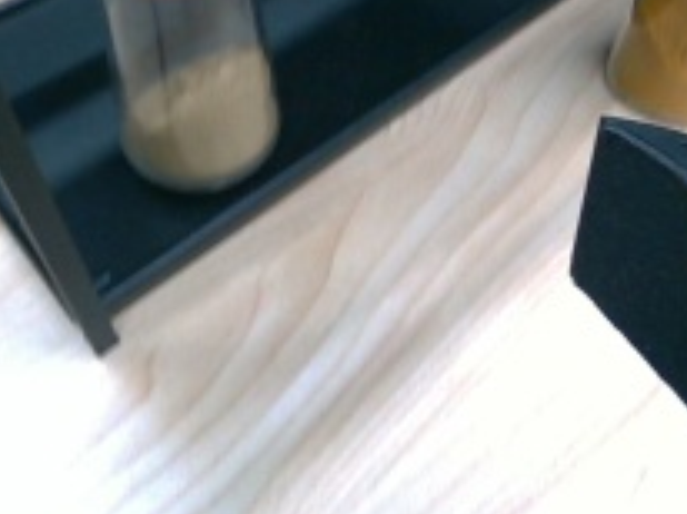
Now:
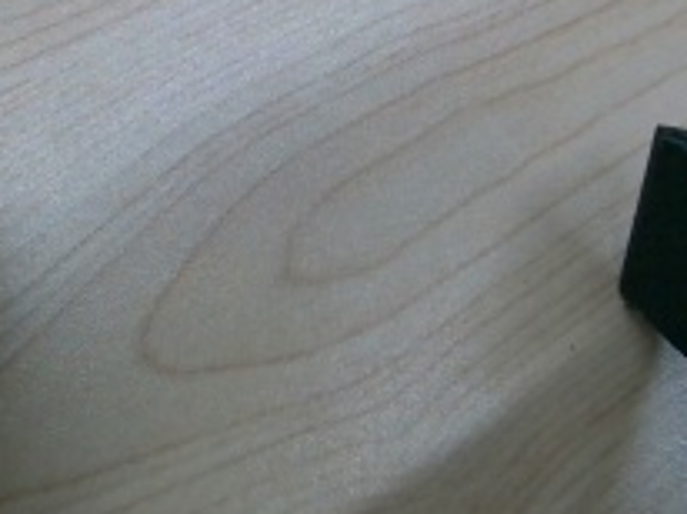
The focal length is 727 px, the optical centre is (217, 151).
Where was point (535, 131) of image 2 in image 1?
out of view
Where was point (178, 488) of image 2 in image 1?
out of view
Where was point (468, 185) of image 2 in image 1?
out of view
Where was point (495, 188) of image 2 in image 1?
out of view
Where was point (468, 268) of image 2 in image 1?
out of view
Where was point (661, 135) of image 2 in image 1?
on the gripper
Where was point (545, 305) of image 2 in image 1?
out of view
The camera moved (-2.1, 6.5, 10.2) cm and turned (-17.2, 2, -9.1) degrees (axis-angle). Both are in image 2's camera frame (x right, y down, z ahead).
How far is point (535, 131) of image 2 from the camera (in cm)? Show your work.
Same point in image 1: out of view, so can't triangulate
Depth by eye ~ 10.8 cm
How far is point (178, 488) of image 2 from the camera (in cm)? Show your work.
Same point in image 1: out of view, so can't triangulate
Depth by eye ~ 8.7 cm
